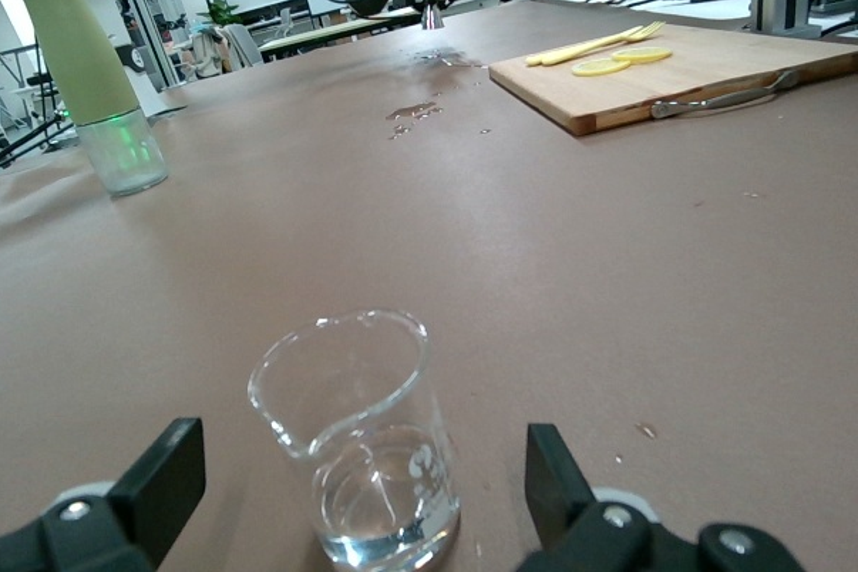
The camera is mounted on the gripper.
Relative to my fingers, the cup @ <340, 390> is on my left.
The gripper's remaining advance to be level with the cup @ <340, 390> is 0.041 m.
